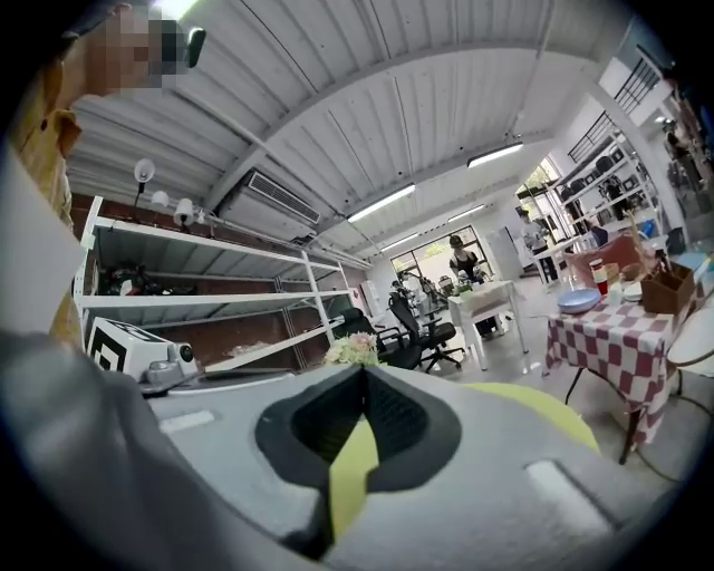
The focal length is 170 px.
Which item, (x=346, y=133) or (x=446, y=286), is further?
(x=446, y=286)

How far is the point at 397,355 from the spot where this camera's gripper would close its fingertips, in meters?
1.974

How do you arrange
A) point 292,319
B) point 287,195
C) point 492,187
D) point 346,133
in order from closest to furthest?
1. point 346,133
2. point 287,195
3. point 292,319
4. point 492,187

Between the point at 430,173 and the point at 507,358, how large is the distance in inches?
124.95

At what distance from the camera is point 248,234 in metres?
2.232

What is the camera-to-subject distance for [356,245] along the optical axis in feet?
16.413

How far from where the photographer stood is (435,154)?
7.811ft

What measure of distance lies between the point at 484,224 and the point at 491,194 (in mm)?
985

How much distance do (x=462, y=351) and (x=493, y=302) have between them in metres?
1.055

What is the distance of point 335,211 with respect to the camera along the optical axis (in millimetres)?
2922

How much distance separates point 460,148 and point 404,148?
121.9cm

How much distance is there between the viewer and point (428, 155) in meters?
2.383

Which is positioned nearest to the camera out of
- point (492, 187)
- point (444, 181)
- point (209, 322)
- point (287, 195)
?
point (209, 322)

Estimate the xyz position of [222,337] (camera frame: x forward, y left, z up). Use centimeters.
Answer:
(143.3, 144.5, -56.3)

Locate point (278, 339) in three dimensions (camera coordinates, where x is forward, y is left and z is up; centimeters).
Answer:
(208.3, 111.0, -75.5)

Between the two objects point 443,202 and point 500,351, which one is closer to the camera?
point 500,351

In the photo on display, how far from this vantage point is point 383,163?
2.330 metres

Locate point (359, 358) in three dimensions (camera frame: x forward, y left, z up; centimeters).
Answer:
(40.2, 0.2, -18.8)

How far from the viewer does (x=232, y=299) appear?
1089 mm

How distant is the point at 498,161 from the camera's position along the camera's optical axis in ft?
8.782

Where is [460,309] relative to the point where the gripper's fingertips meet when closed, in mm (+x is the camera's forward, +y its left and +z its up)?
(1479, -1032, -214)

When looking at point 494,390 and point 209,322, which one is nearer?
point 494,390

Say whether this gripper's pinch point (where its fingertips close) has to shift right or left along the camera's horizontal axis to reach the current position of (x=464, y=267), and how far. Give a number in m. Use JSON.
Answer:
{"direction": "right", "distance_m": 1.499}

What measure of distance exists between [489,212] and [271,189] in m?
5.945

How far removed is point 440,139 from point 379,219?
7.554 feet

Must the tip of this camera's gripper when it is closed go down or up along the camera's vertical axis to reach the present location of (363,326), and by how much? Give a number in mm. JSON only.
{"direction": "down", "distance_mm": 478}

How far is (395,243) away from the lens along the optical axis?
4.956 m
